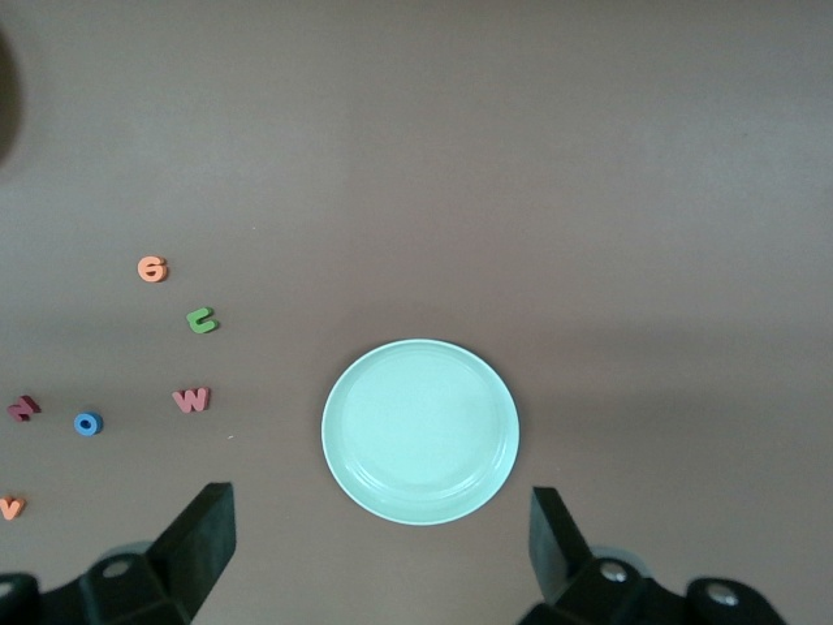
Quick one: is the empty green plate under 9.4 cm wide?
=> No
